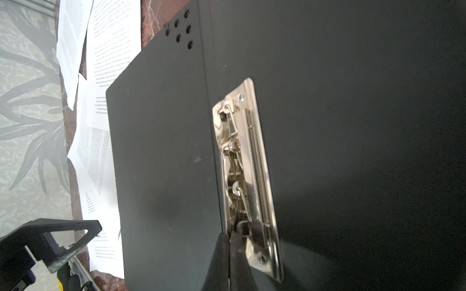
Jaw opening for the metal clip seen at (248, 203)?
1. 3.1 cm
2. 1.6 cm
1. 3.1 cm
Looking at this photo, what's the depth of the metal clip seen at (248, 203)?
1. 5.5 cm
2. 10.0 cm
2. 10.0 cm
